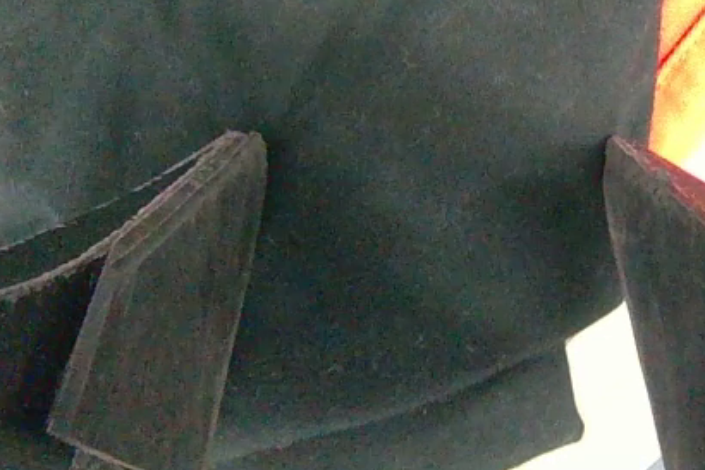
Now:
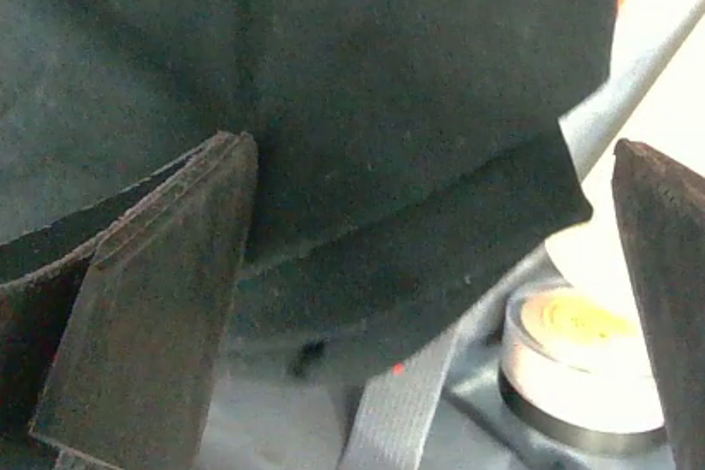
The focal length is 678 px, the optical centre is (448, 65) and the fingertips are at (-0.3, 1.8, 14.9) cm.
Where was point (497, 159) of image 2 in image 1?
[505, 372]
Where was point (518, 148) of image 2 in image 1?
[525, 364]
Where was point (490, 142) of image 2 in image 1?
[501, 354]
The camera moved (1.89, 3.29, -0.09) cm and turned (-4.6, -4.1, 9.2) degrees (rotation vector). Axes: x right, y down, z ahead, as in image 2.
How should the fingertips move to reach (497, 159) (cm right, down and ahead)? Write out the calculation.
Same point in image 1: (505, 372)
Lens distortion: small
With the camera's turn undone = (505, 372) rotated by (4.6, 4.1, -9.2) degrees = (595, 295)
Parallax in y = 295 - 159 = 136 px
Pixels from centre = 295 - 65 = 230 px
Depth = (focal length * move down - pixels from centre * move ahead) / parallax = (678 * 3.29 - 230 * (-0.09)) / 136 = (2230.62 - (-20.7)) / 136 = 2251.32 / 136 = 16.6 cm
Right of the camera = (x - centre x) * depth / focal length = (497 - 448) * 16.6 / 678 = 1.2 cm
Down from the camera = (y - centre y) * depth / focal length = (159 - 65) * 16.6 / 678 = 2.3 cm
From the fingertips = (right, down, depth) - fingertips = (1.2, 2.3, 16.6) - (-0.3, 1.8, 14.9) = (1.5, 0.5, 1.7) cm
Between the fingers? maybe
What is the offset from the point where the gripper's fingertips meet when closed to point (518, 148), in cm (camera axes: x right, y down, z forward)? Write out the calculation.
Same point in image 1: (525, 364)
Lens distortion: small
With the camera's turn undone = (525, 364) rotated by (4.6, 4.1, -9.2) degrees = (613, 285)
Parallax in y = 285 - 148 = 137 px
Pixels from centre = 285 - 65 = 220 px
Depth = (focal length * move down - pixels from centre * move ahead) / parallax = (678 * 3.29 - 220 * (-0.09)) / 137 = (2230.62 - (-19.8)) / 137 = 2250.42 / 137 = 16.4 cm
Right of the camera = (x - centre x) * depth / focal length = (518 - 448) * 16.4 / 678 = 1.7 cm
Down from the camera = (y - centre y) * depth / focal length = (148 - 65) * 16.4 / 678 = 2.0 cm
From the fingertips = (right, down, depth) - fingertips = (1.7, 2.0, 16.4) - (-0.3, 1.8, 14.9) = (2.0, 0.2, 1.5) cm
Between the fingers? maybe
